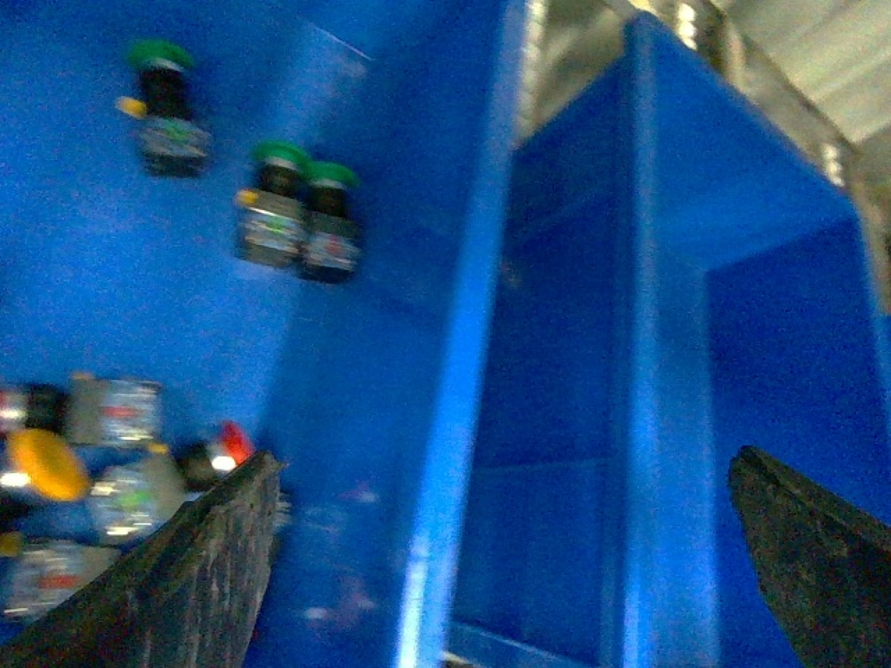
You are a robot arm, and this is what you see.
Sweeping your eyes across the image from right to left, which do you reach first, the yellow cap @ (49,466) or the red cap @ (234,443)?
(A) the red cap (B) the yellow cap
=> A
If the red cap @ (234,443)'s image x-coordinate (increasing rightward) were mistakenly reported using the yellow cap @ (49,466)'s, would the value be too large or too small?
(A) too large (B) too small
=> B
